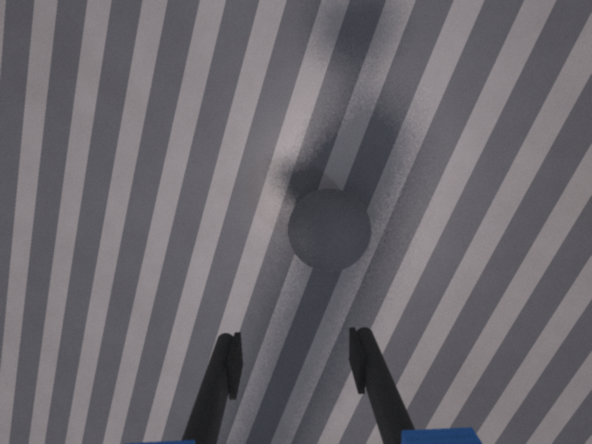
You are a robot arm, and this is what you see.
The axial distance from the jaws to the ball near (x=329, y=229) is 11.5 cm.
In the tool frame, the up-or-down offset from the tool line to the ball near (x=329, y=229) is 1.8 cm up.
To line up with the ball near (x=329, y=229), the gripper must shift right.
The forward distance from the fingertips along the gripper's pointing direction to the spot at (x=312, y=414) is 19.0 cm.
From the hand's current position, the spot at (x=1, y=308) is to the left.
The move that takes the tool tip to the spot at (x=410, y=150), in its own frame, is 9.9 cm to the right, 7.2 cm up and 16.8 cm forward.
Lining the jaws up with the spot at (x=312, y=414) requires a translation of 2.3 cm to the right and 20.5 cm down.
